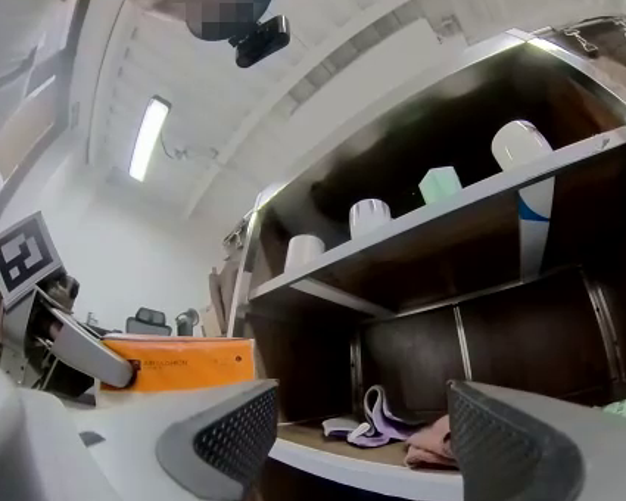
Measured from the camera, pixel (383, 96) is 38.4 cm away.
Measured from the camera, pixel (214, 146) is 255.6 cm away.
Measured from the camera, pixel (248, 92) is 199.5 cm away.
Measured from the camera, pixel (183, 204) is 338.6 cm away.
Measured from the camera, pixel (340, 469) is 19.0 cm away.
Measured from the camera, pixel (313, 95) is 171.2 cm away.
